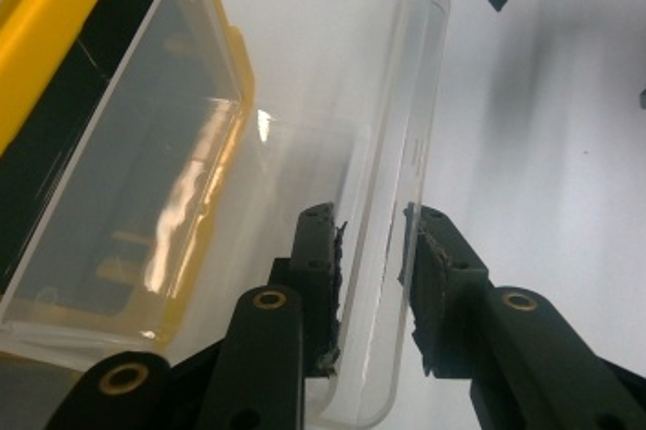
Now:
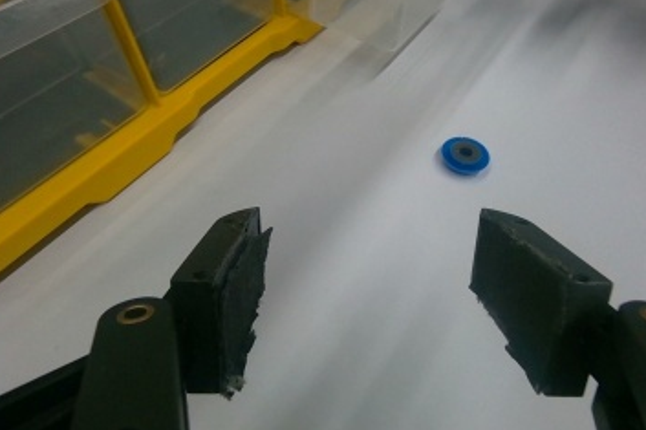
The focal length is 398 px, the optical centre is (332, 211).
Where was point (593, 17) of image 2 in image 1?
[602, 87]
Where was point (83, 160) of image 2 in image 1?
out of view
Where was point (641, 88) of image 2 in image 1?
out of view
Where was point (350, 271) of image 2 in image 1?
out of view
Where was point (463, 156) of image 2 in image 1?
out of view
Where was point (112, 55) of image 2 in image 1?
out of view
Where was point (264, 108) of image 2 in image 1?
out of view
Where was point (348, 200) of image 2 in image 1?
out of view
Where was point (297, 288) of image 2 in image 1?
out of view
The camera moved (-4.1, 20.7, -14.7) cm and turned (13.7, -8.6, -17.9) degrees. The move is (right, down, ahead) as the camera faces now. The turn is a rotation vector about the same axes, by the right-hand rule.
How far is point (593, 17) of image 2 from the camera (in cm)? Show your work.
In image 1: (602, 87)
Lens distortion: small
With the camera's turn undone = (602, 87) rotated by (-13.7, 8.6, 17.9) degrees = (706, 282)
Shift in y = 282 − 17 = 265 px
Pixels from centre = 282 − 211 = 71 px
Depth = (focal length × move down − pixels from centre × move ahead) ÷ shift = (398 × 20.7 − 71 × (-14.7)) ÷ 265 = (8238.6 − (-1043.7)) ÷ 265 = 9282.3 ÷ 265 = 35.0 cm
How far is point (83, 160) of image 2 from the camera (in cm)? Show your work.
In image 1: out of view, so can't triangulate
Depth by eye ≈ 21.5 cm
